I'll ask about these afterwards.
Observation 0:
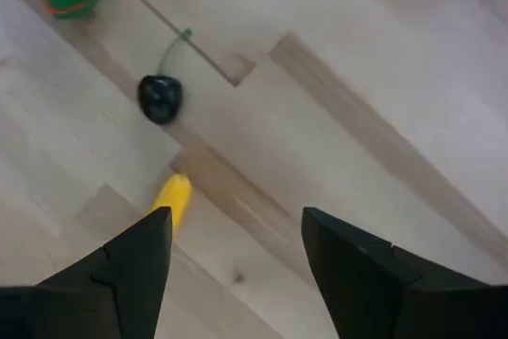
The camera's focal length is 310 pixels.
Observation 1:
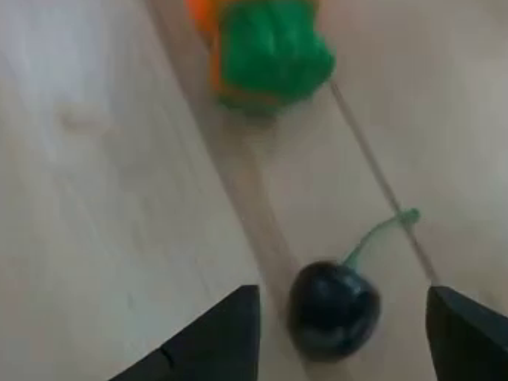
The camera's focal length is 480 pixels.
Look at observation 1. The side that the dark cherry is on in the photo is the right.
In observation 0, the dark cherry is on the left.
